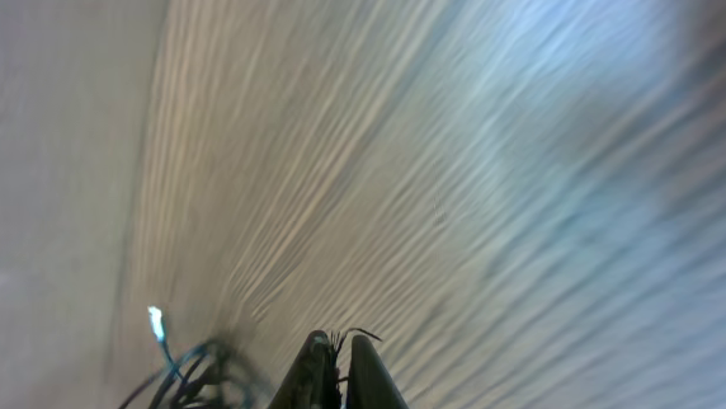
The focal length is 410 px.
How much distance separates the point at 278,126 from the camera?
9.76 inches

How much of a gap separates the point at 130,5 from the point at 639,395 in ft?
1.137

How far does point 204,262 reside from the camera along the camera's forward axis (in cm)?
34.5

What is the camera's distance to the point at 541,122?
0.561 ft

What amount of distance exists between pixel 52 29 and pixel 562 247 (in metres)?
0.293

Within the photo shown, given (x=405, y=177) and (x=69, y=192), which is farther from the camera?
(x=69, y=192)

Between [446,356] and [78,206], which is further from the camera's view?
[78,206]

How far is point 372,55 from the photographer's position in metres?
0.200

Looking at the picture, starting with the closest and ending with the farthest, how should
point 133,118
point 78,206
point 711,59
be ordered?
1. point 711,59
2. point 133,118
3. point 78,206

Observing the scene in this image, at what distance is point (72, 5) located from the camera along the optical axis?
22.5cm

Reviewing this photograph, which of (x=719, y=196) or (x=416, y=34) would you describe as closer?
(x=719, y=196)

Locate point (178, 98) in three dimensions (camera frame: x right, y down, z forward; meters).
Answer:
(-0.133, -0.076, 0.291)

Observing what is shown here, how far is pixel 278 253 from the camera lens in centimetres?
28.8

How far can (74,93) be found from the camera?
26.3 centimetres

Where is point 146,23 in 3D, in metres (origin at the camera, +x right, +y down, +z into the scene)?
(-0.144, -0.120, 0.267)

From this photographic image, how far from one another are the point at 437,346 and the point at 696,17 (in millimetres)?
188

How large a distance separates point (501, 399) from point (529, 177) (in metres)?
0.128

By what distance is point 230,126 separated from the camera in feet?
0.889

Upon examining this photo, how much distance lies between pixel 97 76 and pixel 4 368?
368 millimetres

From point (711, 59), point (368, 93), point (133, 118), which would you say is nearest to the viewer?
point (711, 59)

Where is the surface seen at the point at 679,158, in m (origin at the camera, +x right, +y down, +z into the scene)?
(0.113, -0.017, 0.151)

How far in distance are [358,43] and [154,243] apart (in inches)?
11.39

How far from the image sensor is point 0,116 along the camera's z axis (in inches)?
9.36
